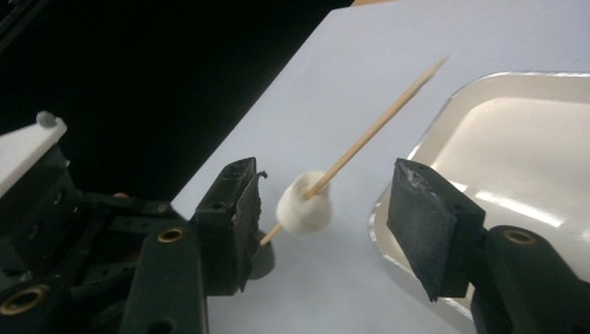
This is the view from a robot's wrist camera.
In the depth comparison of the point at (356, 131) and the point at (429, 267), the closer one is the point at (429, 267).
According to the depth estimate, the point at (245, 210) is 86 mm from the camera.
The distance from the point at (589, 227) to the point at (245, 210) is 169 mm.
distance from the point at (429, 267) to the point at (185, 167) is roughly 946 mm
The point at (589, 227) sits 147 mm from the camera.
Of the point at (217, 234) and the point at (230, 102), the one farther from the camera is the point at (230, 102).
